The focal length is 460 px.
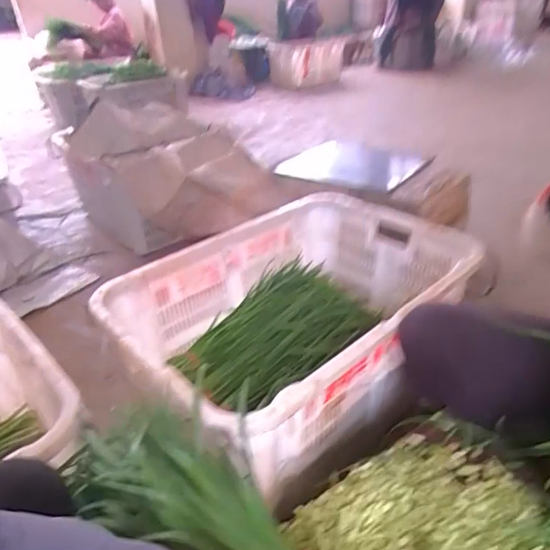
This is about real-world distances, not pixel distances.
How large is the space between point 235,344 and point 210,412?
16.92 inches

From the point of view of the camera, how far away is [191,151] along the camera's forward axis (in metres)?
1.535

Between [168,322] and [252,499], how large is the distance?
580mm

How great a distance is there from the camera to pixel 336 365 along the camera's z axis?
67.5 centimetres

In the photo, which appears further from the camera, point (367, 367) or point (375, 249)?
point (375, 249)

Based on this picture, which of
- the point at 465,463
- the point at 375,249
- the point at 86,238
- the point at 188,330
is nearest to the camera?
the point at 465,463

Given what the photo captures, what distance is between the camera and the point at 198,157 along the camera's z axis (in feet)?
5.082

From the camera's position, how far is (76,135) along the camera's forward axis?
153.8 centimetres

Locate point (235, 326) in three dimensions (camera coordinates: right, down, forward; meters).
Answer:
(-0.091, 0.117, 1.053)

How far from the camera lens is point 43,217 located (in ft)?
6.461

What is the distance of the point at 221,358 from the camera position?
1005mm

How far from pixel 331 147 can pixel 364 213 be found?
25.16 inches

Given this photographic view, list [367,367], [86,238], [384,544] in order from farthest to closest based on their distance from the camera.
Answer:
[86,238]
[367,367]
[384,544]

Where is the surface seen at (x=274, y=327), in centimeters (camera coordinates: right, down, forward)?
(-0.1, 11.8, 104.5)

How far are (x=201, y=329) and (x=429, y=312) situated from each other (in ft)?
1.676

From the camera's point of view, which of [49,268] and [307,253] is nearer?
[307,253]

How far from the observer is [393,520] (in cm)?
53.6

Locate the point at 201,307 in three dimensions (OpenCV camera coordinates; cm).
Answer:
(-17.0, 7.4, 106.2)

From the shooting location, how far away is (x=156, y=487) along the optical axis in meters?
0.499

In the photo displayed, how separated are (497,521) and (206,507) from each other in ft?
1.165

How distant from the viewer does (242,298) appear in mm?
1098

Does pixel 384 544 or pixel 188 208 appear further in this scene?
pixel 188 208

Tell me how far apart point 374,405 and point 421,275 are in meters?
0.365
